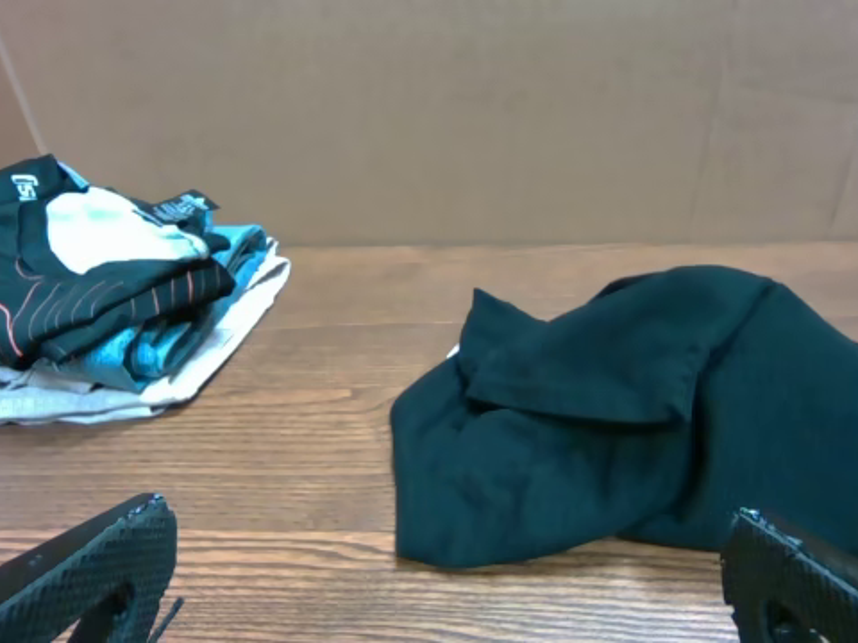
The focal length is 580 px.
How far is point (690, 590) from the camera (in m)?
0.265
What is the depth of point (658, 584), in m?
0.267
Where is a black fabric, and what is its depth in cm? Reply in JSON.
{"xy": [644, 413], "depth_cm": 25.5}
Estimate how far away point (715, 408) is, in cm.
24.7
